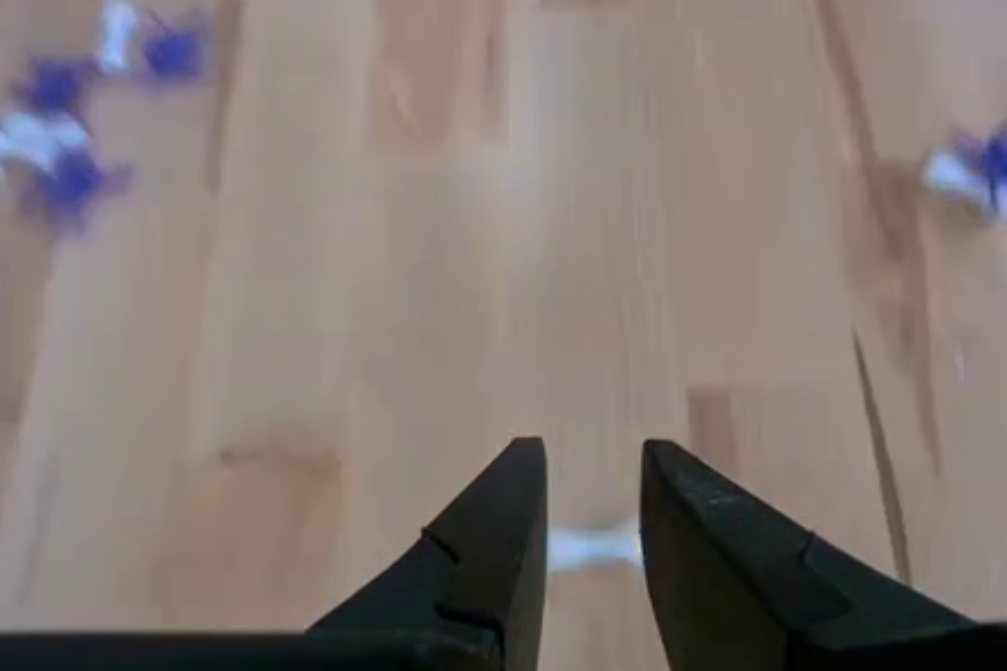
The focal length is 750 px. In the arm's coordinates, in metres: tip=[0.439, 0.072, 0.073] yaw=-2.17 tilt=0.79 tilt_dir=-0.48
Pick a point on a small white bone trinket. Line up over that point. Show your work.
Small white bone trinket: at (596, 548)
Going straight down, the gripper lands at: (617, 559)
Error right in the image: about -0.005 m
Error up in the image: about 0.002 m
Image right, in the arm's axes = (cos(yaw), sin(yaw)) = (cos(-2.17), sin(-2.17)) = (-0.564, -0.826)
Image up, in the arm's axes = (-sin(yaw), cos(yaw)) = (0.826, -0.564)
Move = error right * image right + error up * image up = -0.005 * (-0.564, -0.826) + 0.002 * (0.826, -0.564) = (0.004, 0.003) m
Target = tip + move = (0.439, 0.072) + (0.004, 0.003) = (0.443, 0.075) m
Length of the move = sqrt(0.004^2 + 0.003^2) = 0.005 m
Lined up before the move (within 0.02 m)? 0.005 < 0.02, so yes
